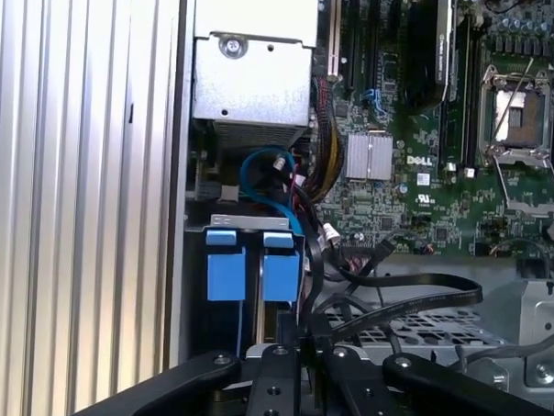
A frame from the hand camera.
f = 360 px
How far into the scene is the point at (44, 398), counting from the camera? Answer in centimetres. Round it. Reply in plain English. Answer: The estimated depth of the point at (44, 398) from the camera is 33 cm.
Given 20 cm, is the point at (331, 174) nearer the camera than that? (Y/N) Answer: N
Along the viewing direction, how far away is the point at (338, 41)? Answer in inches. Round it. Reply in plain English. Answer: The camera sees the point at (338, 41) at a depth of 13 in.
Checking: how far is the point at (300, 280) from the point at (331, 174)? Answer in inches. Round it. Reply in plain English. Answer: As the crow flies, the point at (300, 280) to the point at (331, 174) is 4 in.
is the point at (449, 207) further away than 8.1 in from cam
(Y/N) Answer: Y
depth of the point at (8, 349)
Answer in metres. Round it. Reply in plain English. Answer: The distance between the lens and the point at (8, 349) is 0.33 m.
